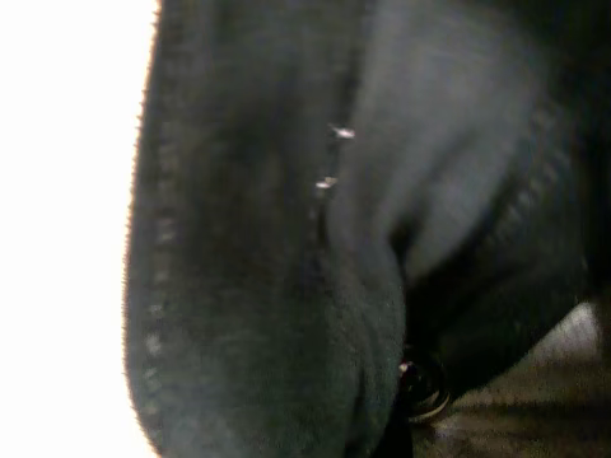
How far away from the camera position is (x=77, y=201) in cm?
9.6

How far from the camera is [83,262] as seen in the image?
97mm

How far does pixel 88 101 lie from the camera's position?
0.10 metres

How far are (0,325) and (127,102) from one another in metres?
0.06

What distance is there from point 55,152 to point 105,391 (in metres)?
0.06

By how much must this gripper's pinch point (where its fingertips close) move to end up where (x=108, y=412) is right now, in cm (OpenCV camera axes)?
(-4.3, 1.2, 0.4)

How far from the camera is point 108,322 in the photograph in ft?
0.32

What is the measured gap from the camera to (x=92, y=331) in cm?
9.8

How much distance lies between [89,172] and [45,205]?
14 millimetres

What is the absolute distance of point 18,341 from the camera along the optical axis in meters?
0.10

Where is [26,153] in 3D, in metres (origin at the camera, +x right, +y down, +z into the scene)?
(-0.068, -0.018, 0.096)

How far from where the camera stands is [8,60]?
95 mm

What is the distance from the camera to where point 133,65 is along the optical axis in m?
0.10

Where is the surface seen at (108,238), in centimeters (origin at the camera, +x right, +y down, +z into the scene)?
(-4.7, 0.2, 9.6)

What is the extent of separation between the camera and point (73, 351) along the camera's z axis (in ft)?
0.32

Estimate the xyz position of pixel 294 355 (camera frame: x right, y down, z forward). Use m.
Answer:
(-0.003, 0.028, 0.091)

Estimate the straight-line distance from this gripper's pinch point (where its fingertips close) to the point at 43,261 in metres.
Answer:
0.06

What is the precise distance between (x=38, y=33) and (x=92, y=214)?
0.148 feet
